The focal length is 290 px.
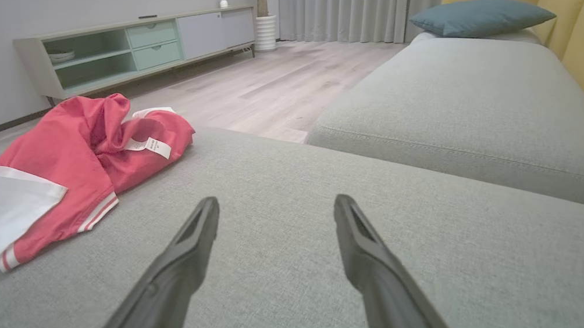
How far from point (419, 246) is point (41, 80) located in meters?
2.349

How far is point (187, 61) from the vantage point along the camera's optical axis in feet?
7.971

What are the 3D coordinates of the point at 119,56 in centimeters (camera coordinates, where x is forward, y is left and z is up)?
(205.8, 127.2, 79.6)

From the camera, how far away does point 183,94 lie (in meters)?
2.126

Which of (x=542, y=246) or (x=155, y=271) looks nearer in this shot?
(x=155, y=271)

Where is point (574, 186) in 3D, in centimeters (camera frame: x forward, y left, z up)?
(44.3, -42.6, -3.3)

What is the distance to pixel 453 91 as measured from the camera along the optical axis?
66.7 centimetres

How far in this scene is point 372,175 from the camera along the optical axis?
37.2cm

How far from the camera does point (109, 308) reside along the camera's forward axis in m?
0.218

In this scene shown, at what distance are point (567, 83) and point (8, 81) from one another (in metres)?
2.694

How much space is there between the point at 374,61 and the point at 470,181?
8.373ft

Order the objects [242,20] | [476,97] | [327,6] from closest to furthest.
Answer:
[476,97] → [242,20] → [327,6]

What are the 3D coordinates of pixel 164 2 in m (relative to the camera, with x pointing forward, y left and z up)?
(2.505, 1.124, 1.429)

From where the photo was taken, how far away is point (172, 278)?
0.227 ft

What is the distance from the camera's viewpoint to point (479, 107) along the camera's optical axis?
0.589 metres

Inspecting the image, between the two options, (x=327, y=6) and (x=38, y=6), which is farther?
(x=327, y=6)

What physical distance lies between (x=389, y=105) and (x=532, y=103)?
0.940 feet

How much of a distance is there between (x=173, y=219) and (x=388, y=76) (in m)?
0.712

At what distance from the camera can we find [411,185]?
0.349 m

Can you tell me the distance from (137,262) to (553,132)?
0.660m

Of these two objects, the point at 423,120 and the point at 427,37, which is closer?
the point at 423,120

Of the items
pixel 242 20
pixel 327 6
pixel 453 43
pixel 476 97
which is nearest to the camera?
pixel 476 97

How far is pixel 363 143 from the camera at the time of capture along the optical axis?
0.581 metres
